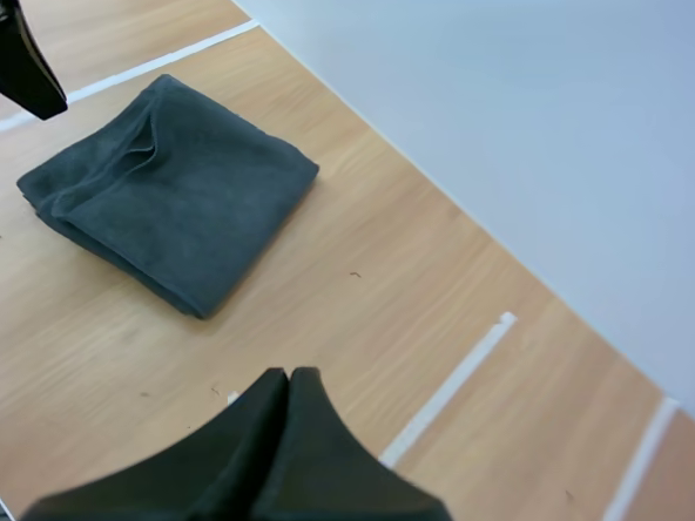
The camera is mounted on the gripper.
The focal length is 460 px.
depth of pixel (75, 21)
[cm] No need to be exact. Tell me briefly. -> Roughly 48 centimetres.
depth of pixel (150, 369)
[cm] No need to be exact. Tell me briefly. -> Roughly 34 centimetres.
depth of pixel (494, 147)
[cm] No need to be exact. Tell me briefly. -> Roughly 42 centimetres.
